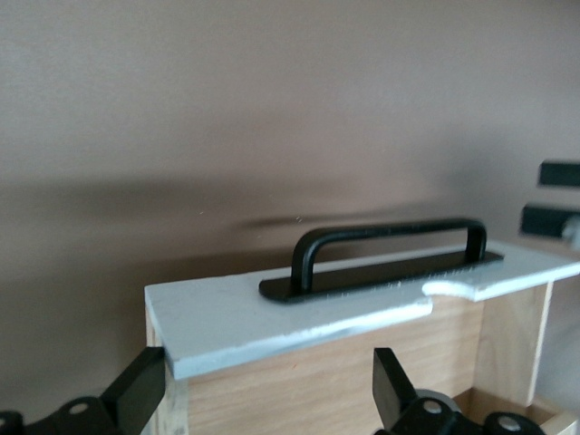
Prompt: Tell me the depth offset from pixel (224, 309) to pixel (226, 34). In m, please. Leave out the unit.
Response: 0.10

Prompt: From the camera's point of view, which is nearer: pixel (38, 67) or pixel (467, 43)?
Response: pixel (38, 67)

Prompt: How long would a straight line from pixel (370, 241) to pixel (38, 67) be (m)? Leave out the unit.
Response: 0.33

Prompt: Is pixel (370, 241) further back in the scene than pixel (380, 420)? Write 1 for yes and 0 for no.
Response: 1

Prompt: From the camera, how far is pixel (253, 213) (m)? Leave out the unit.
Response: 0.33

